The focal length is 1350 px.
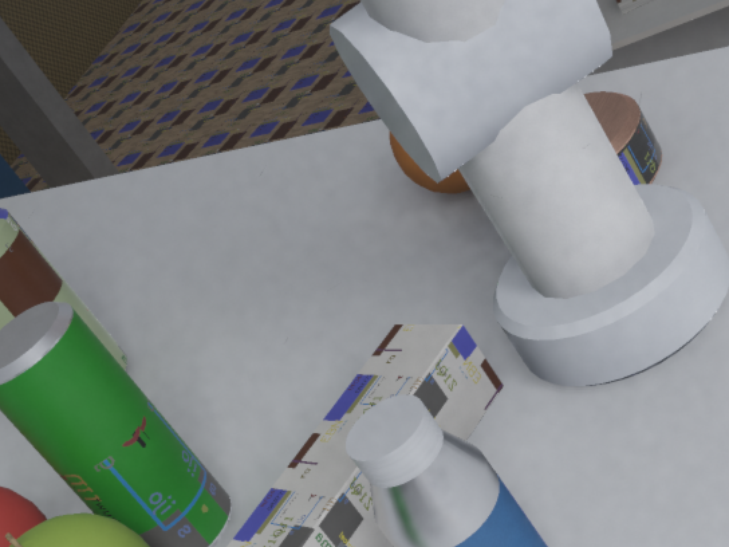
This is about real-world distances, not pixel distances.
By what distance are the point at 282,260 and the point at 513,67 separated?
353 mm

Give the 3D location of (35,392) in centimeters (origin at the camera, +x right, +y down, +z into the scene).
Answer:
(-14.0, 5.1, 56.9)

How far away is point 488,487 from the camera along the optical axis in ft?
1.47

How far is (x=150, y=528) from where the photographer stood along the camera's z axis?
0.61 m

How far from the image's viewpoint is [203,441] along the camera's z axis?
71.0 centimetres

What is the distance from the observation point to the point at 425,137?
502mm

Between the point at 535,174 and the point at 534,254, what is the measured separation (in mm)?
40

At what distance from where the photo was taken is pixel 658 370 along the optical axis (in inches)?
21.80

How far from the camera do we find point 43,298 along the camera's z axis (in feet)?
2.55

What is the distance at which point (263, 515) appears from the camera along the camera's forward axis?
0.55 m

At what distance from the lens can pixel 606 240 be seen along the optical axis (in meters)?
0.55

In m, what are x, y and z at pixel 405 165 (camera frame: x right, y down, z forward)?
(0.023, -0.060, 0.749)
